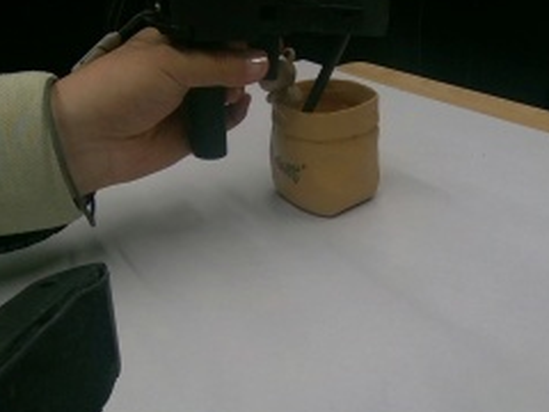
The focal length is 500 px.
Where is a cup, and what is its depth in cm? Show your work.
Pixel: (325, 145)
Edge pixels: (271, 148), (378, 148)
Size in pixels = 378 - 271 = 107 px
Physical size ~ 7.6 cm
Depth = focal length * physical size / size in pixels = 500 * 7.6 / 107 = 35.5 cm
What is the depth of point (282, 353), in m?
0.25
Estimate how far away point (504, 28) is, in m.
1.45
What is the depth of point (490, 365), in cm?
23.9
